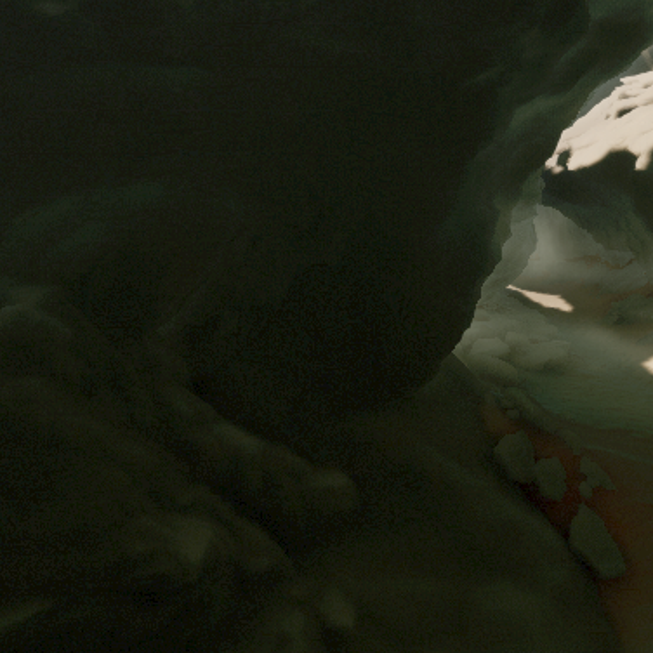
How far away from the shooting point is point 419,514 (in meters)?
11.4

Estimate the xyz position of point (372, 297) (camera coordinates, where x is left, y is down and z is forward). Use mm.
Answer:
(-1039, -677, 12084)

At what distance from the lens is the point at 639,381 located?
22.3m

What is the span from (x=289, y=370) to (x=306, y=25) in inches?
341

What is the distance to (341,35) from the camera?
1262 cm

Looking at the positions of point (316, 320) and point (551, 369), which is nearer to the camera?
point (316, 320)

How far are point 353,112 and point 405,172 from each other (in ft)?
6.80

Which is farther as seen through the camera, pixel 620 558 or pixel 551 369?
pixel 551 369

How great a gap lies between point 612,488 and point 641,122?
2188 cm

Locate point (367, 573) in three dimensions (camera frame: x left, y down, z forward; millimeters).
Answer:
(-766, 4227, 10367)

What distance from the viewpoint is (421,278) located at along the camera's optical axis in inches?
480

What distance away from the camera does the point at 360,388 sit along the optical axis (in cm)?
1260

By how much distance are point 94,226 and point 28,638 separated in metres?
6.37

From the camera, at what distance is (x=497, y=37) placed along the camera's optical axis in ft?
37.9

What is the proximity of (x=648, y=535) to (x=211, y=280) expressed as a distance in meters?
10.7

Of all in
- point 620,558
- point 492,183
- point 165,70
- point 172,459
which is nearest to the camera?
point 172,459

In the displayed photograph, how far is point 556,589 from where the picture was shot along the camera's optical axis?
10.5 meters

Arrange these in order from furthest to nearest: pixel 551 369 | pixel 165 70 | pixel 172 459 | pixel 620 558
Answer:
pixel 551 369 > pixel 165 70 > pixel 620 558 > pixel 172 459

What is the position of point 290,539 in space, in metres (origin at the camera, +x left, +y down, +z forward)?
(0.57, 3.65, 10.47)

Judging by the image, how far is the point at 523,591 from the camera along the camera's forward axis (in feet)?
34.3

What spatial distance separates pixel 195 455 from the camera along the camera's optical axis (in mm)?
10341

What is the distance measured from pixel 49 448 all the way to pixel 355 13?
35.7 feet

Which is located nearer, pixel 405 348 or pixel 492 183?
pixel 405 348
